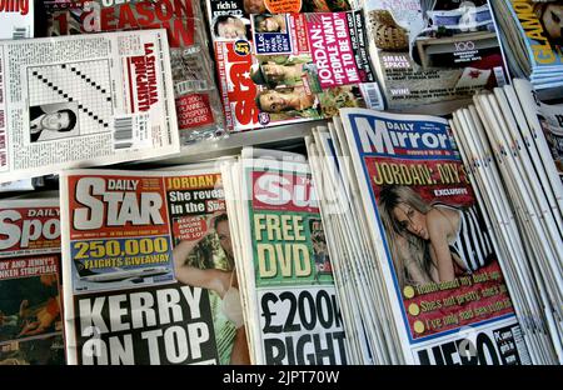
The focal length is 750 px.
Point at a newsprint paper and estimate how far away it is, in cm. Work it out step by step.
Position in the image: (149, 270)
Opposite edges: (114, 170), (184, 363)
Size in the image = sqrt((184 - 114)**2 + (363 - 170)**2) = 205 px
Physical size ~ 30.0 cm
Distance = focal length * physical size / size in the image = 750 * 30.0 / 205 = 109.8 cm
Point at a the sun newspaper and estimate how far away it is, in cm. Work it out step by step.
Position in the image: (287, 266)
Opposite edges: (264, 159), (307, 364)
Size in the image = sqrt((307 - 264)**2 + (364 - 159)**2) = 209 px
Physical size ~ 31.0 cm
Distance = focal length * physical size / size in the image = 750 * 31.0 / 209 = 111.2 cm
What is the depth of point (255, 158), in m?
1.161
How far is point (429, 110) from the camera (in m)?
1.256
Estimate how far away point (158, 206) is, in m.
1.141
